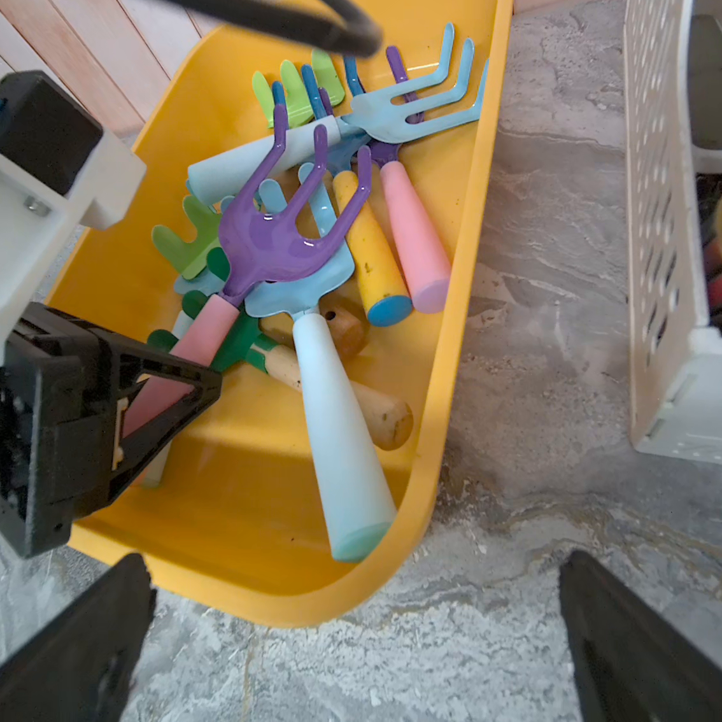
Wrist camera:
Is the yellow-orange storage box at pixel (235, 501) most distant from the left or right edge of the photo?
1) right 2) left
Answer: 1
Sorting detections by x ascending, would the yellow-orange storage box at pixel (235, 501) come before or after an object sitting exactly at the image centre?
1) after 2) before
Answer: 2
